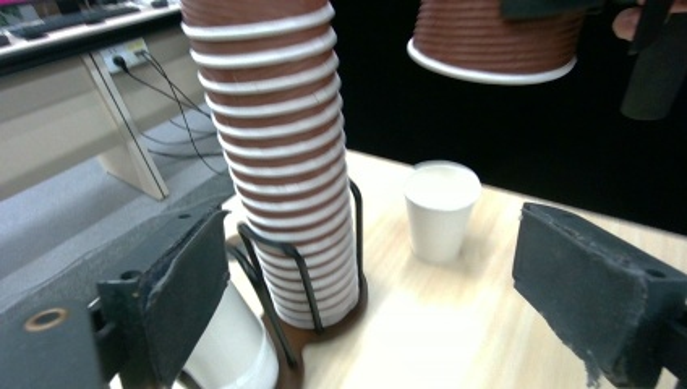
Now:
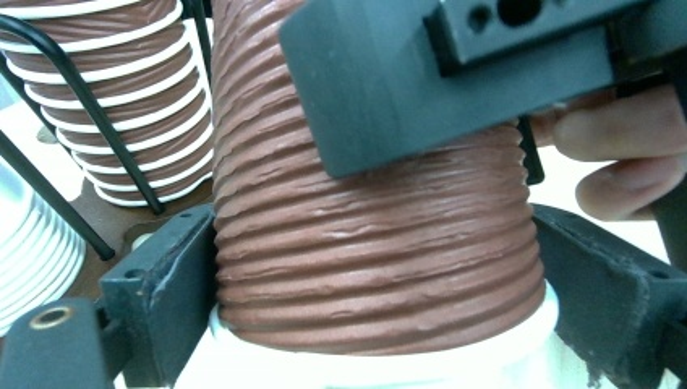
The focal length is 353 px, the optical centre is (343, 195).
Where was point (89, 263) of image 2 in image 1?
[282, 369]
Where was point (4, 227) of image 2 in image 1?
[258, 354]
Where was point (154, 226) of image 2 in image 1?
[316, 341]
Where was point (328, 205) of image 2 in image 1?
out of view
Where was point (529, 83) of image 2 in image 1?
out of view
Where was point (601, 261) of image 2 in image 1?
on the gripper
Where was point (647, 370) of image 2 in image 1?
on the gripper
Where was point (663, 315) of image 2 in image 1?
on the gripper
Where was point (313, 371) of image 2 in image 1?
out of view
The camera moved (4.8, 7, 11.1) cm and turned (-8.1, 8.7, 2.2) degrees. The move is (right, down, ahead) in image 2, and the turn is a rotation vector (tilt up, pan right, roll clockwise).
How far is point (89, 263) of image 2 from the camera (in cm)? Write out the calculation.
Same point in image 1: (282, 369)
Lens distortion: small
Without the rotation = (282, 369) rotated by (8.1, -8.7, -2.2) degrees = (236, 319)
Disparity in x = 236 − 89 = 147 px
Pixels from centre = 236 − 343 = -107 px
Depth = (focal length × move right − pixels from centre × move ahead) ÷ disparity = (353 × 4.8 − (-107) × 11.1) ÷ 147 = (1694.4 − (-1187.7)) ÷ 147 = 2882.1 ÷ 147 = 19.6 cm
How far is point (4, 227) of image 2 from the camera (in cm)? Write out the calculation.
Same point in image 1: (258, 354)
Lens distortion: small
Without the rotation = (258, 354) rotated by (8.1, -8.7, -2.2) degrees = (210, 307)
Disparity in x = 210 − 4 = 206 px
Pixels from centre = 210 − 343 = -133 px
Depth = (focal length × move right − pixels from centre × move ahead) ÷ disparity = (353 × 4.8 − (-133) × 11.1) ÷ 206 = (1694.4 − (-1476.3)) ÷ 206 = 3170.7 ÷ 206 = 15.4 cm
